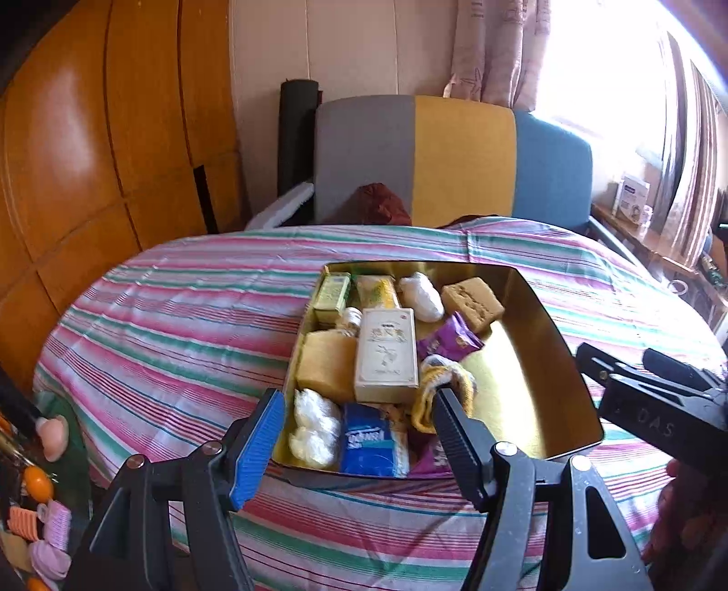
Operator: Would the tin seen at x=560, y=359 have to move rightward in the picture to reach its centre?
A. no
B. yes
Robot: A.
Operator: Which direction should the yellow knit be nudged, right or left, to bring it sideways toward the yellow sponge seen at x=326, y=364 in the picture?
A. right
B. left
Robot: B.
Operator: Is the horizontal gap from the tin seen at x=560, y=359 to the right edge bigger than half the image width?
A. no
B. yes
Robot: A.
